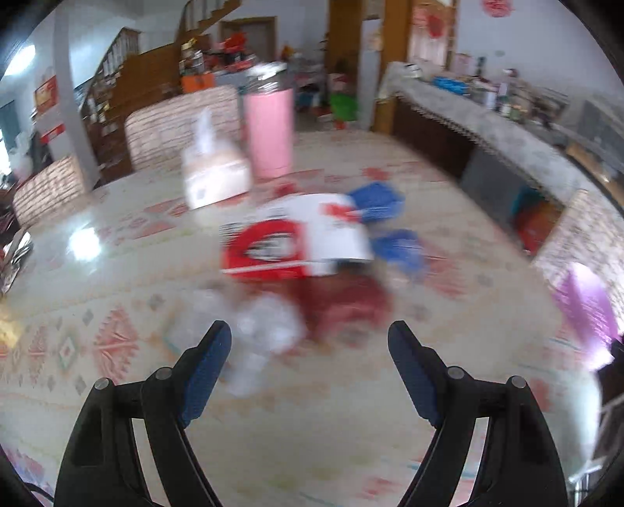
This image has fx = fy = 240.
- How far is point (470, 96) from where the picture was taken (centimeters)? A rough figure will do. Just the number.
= 81
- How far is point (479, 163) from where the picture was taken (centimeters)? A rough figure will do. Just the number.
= 135
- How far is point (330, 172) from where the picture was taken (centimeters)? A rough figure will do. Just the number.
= 40
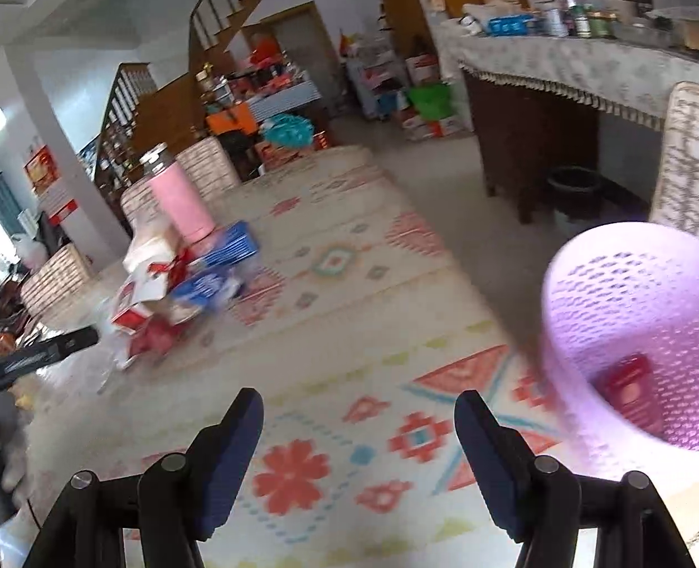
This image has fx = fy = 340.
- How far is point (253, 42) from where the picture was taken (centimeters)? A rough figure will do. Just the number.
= 348
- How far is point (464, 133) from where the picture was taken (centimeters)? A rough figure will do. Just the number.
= 263
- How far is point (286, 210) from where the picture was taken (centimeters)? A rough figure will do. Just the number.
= 51
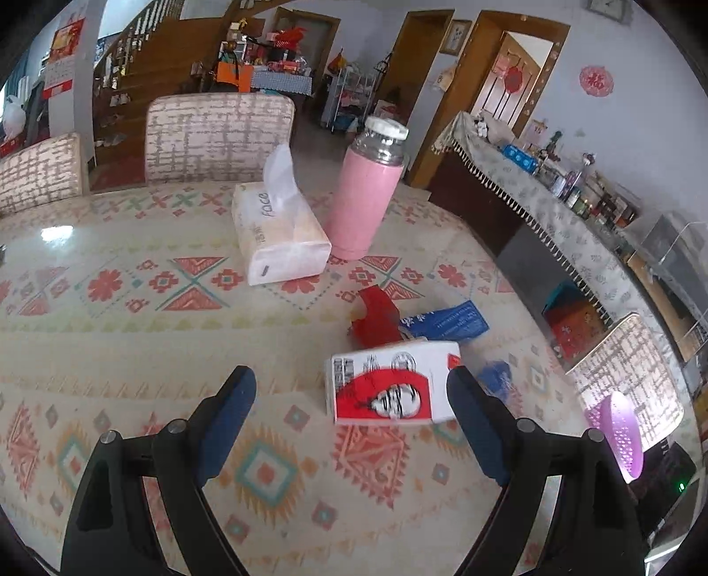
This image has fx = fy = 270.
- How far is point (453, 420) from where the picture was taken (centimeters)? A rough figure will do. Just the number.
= 25
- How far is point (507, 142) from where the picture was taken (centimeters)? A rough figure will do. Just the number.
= 120
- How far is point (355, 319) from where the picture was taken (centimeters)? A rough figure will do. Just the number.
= 30
